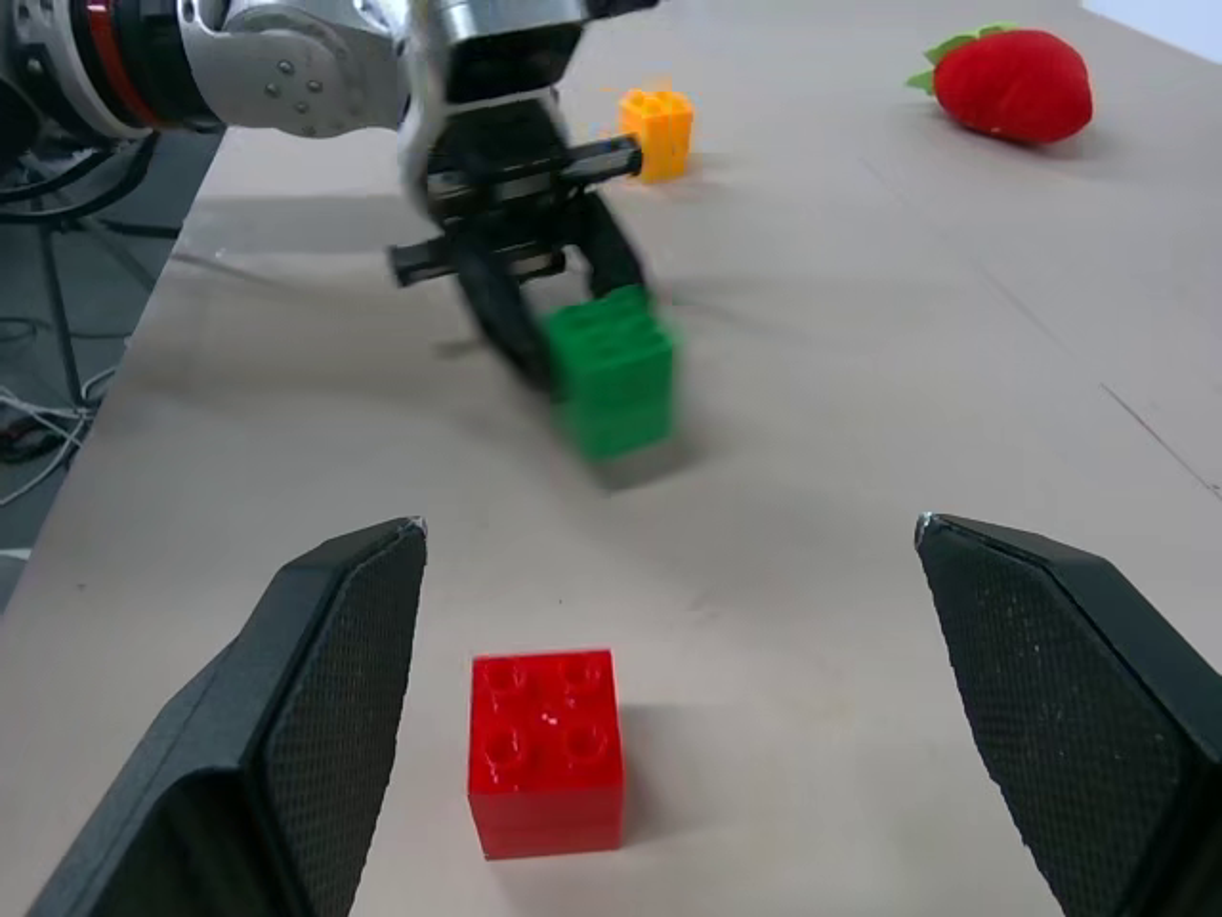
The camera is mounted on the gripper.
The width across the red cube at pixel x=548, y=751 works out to 3.0 centimeters.
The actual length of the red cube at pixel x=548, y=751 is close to 4.4 centimeters.
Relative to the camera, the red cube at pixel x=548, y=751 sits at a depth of 14.7 centimeters.
